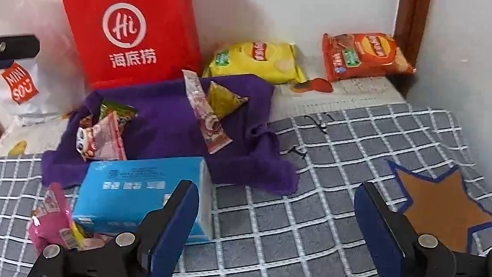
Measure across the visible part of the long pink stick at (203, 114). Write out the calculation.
True size: about 11.7 cm
Endpoints: (183, 76), (221, 148)
Apparent size = sqrt((221 - 183)^2 + (148 - 76)^2) = 81 px
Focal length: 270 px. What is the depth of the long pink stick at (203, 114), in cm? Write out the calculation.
Depth = focal length * true size / apparent size = 270 * 11.7 / 81 = 39.0 cm
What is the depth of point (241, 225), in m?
0.289
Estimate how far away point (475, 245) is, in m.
0.233
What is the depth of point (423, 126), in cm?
41.4
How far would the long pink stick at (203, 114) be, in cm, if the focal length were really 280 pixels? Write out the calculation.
Depth = focal length * true size / apparent size = 280 * 11.7 / 81 = 40.4 cm
